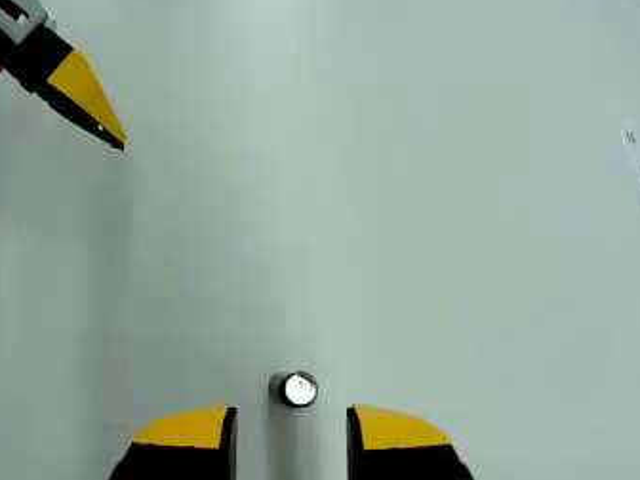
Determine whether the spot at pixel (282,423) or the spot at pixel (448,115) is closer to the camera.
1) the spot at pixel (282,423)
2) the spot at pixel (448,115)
1

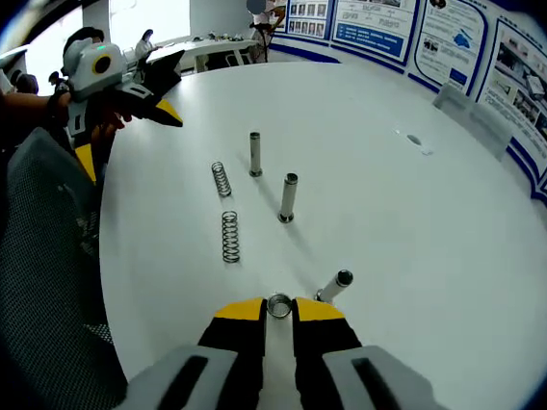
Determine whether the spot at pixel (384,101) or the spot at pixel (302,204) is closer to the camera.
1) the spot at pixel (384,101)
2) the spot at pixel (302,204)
2

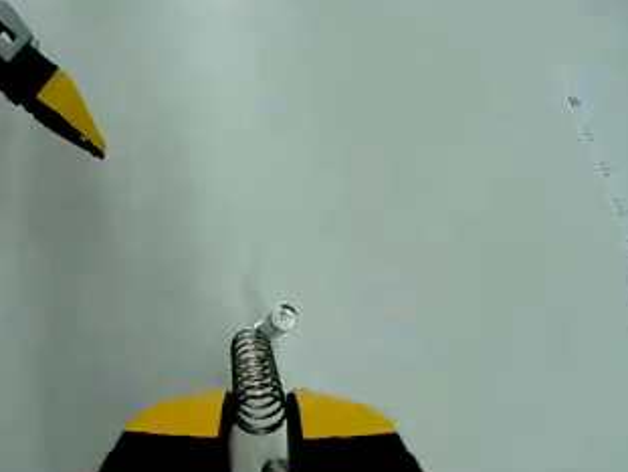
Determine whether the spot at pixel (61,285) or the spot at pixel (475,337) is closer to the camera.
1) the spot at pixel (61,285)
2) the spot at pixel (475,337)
1

